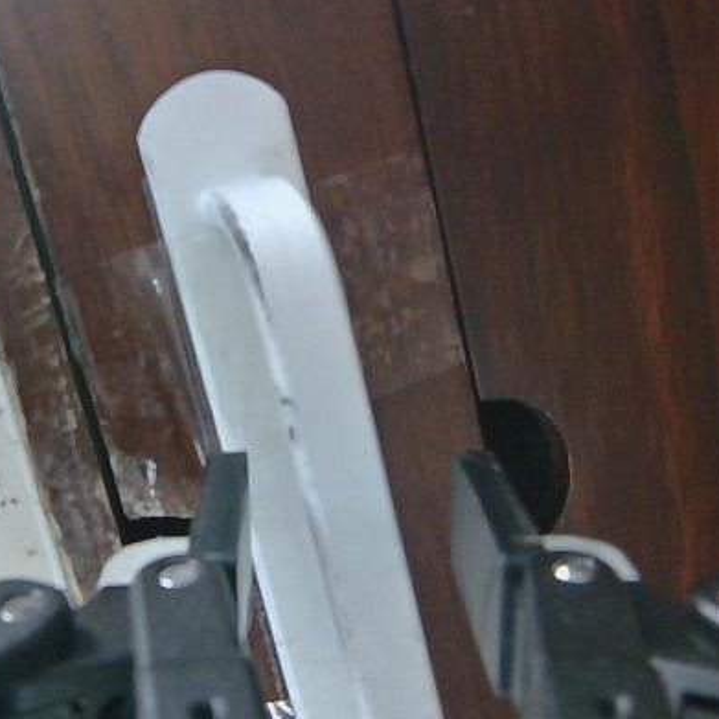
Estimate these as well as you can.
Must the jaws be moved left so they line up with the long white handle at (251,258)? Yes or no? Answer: Yes
